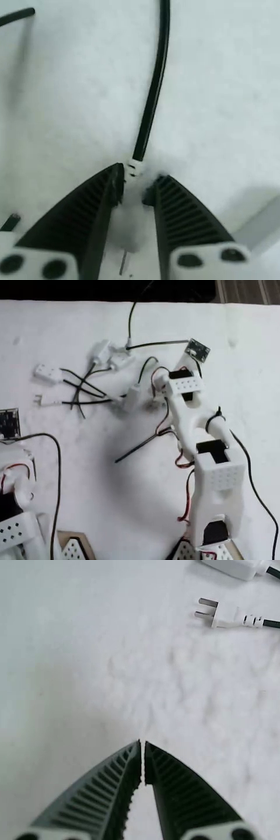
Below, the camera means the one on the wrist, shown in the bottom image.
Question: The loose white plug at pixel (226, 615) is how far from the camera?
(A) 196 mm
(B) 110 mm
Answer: A

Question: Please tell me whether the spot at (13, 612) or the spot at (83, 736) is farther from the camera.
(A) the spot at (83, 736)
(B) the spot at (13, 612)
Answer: B

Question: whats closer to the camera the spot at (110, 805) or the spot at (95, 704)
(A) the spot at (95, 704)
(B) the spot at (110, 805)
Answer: B

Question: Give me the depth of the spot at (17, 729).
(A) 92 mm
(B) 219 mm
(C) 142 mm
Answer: B

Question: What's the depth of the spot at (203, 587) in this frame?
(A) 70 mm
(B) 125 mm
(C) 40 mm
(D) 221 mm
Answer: D

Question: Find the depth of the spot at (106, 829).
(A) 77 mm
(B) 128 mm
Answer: A

